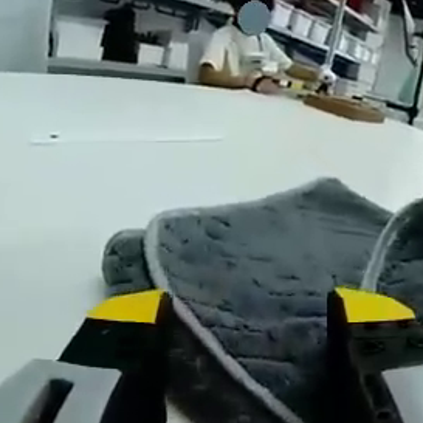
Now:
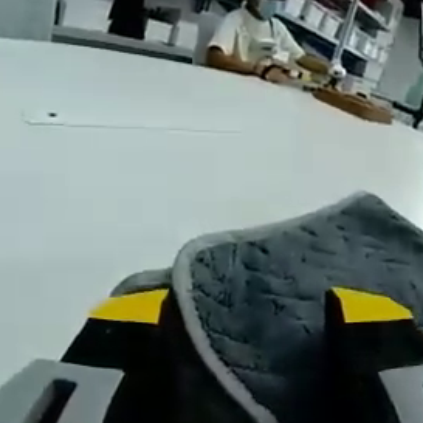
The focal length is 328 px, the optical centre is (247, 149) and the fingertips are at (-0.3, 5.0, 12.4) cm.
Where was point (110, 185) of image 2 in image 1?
[107, 188]
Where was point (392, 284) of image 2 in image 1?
[348, 252]
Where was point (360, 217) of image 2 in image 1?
[320, 198]
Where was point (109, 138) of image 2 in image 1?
[105, 152]
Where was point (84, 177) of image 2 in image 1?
[83, 183]
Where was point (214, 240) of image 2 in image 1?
[181, 213]
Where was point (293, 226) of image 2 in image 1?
[256, 206]
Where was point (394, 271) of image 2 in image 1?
[349, 241]
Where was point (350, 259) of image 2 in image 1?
[313, 232]
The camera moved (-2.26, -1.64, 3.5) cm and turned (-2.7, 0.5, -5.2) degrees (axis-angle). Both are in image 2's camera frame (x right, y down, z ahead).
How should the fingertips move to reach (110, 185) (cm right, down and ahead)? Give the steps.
Same point in image 1: (107, 188)
Lens distortion: large, but it has little effect on this depth
Without the rotation = (107, 188) rotated by (2.7, -0.5, 5.2) degrees = (102, 160)
Parallax in y = 160 - 185 = -25 px
Pixels from centre = 160 - 149 = 11 px
Depth = (focal length × move down - pixels from centre × move ahead) / parallax = (328 × (-1.64) - 11 × 3.5) / (-25) = (-537.92 - 38.5) / (-25) = -576.42 / (-25) = 23.1 cm
Right of the camera ≈ -10.3 cm
Down from the camera ≈ 2.7 cm
Offset = (right, down, depth) - fingertips = (-10.3, 2.7, 23.1) - (-0.3, 5.0, 12.4) = (-10.0, -2.3, 10.7) cm
If I closed now, would that point be between the fingertips? no
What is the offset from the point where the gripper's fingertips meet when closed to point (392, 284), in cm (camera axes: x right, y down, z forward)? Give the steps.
Same point in image 1: (348, 252)
Lens distortion: too large to triangulate
Depth by eye ≈ 16.8 cm
Right of the camera ≈ 8.5 cm
Down from the camera ≈ 7.9 cm
Offset = (right, down, depth) - fingertips = (8.5, 7.9, 16.8) - (-0.3, 5.0, 12.4) = (8.8, 2.9, 4.4) cm
If I closed now, would that point be between the fingertips? no
